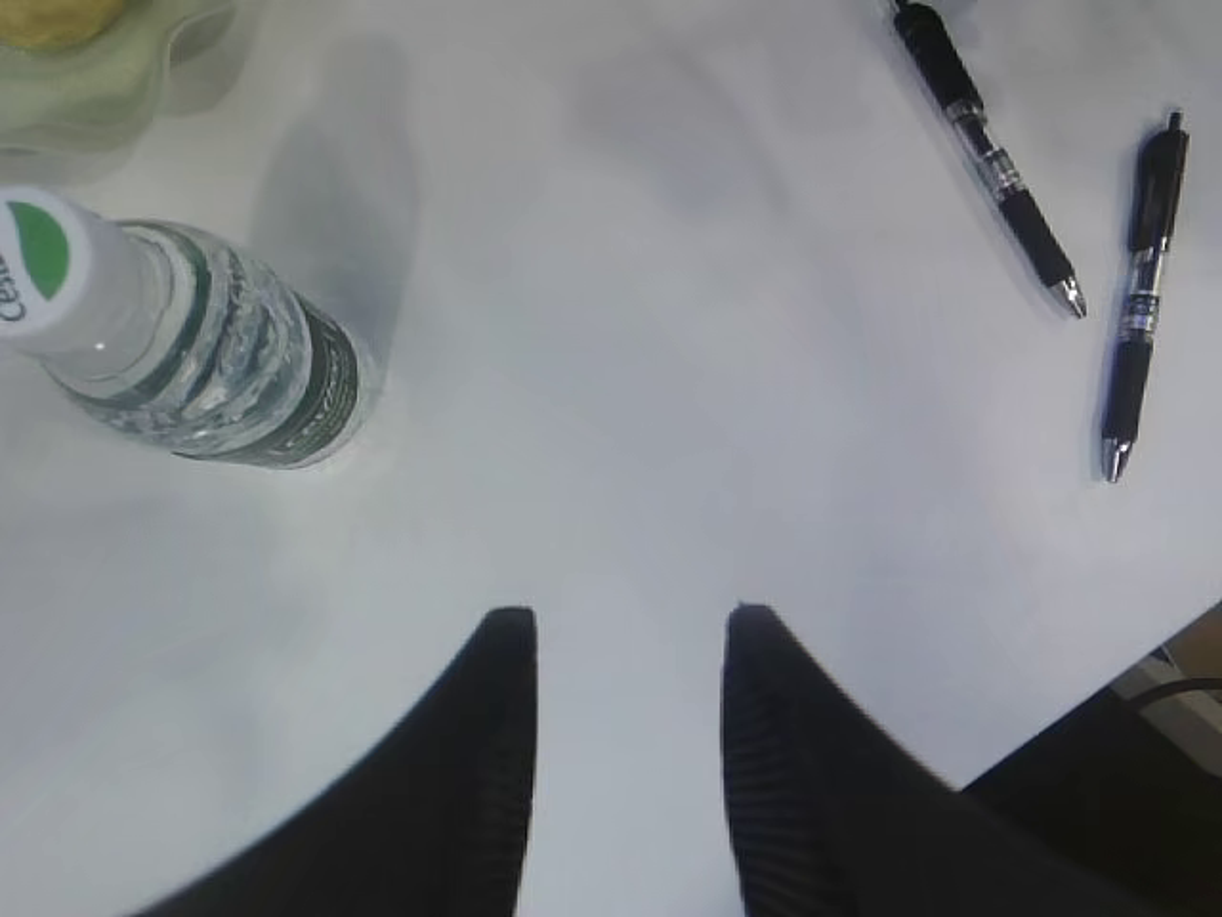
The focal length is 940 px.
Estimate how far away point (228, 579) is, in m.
0.36
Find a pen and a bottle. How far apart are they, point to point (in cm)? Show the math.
Pen: at (1165, 153), depth ≈ 36.8 cm
Bottle: at (163, 329), depth ≈ 22.5 cm
Gap in the image plane ≈ 33.1 cm
Depth gap = 36.8 − 22.5 = 14.3 cm
Distance = √(gap in the image plane² + depth gap²) = √(33.1² + 14.3²) = 36.1 cm
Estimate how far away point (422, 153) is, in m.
0.38
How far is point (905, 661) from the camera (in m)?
0.36
